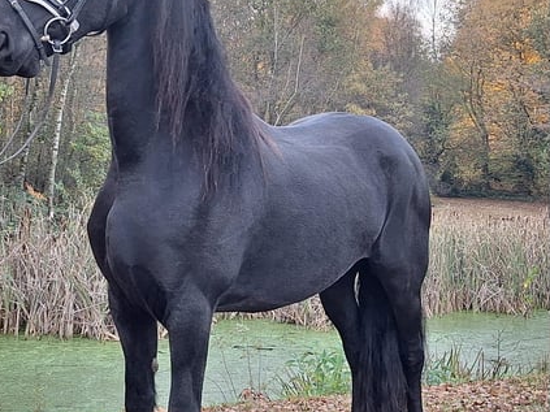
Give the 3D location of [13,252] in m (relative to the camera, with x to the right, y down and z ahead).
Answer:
(-1.87, 0.33, 5.51)

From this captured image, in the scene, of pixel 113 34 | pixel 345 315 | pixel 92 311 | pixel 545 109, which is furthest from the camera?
pixel 545 109

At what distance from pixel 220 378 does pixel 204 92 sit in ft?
12.7

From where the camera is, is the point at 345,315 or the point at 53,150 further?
the point at 53,150

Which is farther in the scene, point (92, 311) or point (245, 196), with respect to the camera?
point (92, 311)

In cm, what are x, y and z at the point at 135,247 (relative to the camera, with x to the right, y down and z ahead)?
(-45, 14, 253)

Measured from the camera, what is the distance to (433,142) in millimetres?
8236

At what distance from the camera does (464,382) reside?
6.16 meters

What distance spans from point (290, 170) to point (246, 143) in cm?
35

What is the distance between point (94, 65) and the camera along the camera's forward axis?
7.03 metres

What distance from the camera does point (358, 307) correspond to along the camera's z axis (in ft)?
12.6

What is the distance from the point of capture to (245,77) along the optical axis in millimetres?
7725

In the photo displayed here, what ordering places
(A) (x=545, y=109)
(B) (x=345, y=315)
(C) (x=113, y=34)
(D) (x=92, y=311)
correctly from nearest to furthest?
1. (C) (x=113, y=34)
2. (B) (x=345, y=315)
3. (D) (x=92, y=311)
4. (A) (x=545, y=109)

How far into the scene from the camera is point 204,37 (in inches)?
104

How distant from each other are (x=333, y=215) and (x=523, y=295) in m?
4.43

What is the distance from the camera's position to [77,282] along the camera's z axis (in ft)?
18.3

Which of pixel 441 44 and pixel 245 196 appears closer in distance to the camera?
pixel 245 196

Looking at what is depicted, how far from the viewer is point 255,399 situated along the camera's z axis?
5.45m

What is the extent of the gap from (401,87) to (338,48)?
0.80 meters

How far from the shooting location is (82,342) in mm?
5739

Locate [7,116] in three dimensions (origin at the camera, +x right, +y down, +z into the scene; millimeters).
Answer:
(-2310, -774, 6631)

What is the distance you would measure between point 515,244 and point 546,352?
0.95m

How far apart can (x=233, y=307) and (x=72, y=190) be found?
3.97m
